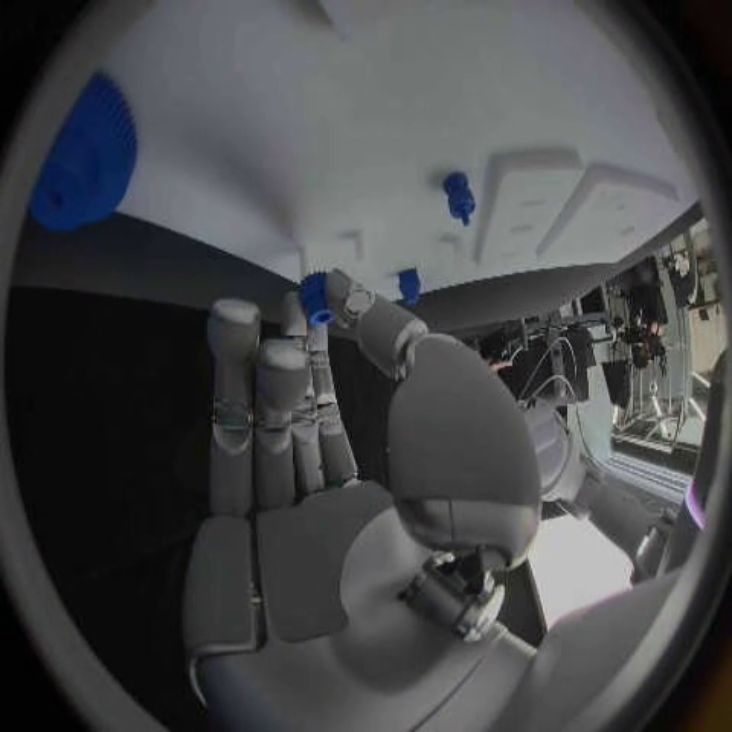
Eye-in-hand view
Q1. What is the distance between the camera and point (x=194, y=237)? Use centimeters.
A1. 9.1 centimeters

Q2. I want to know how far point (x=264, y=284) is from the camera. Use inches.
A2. 7.3 inches

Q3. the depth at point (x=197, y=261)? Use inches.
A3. 4.8 inches

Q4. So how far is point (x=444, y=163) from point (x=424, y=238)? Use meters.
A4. 0.065 meters

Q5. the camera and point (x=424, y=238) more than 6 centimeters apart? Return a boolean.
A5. true

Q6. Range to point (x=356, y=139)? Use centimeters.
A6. 6.5 centimeters

